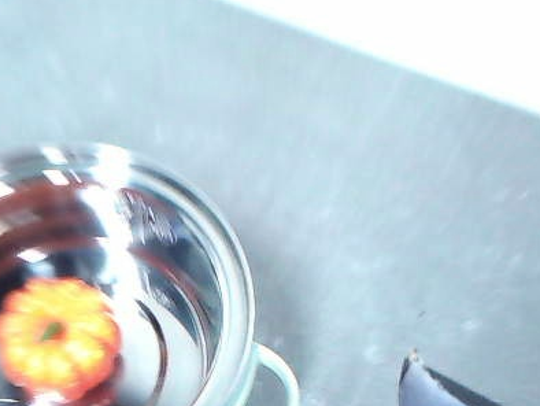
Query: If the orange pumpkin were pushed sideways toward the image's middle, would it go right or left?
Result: Right.
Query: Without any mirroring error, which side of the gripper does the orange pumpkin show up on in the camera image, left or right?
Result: Left.
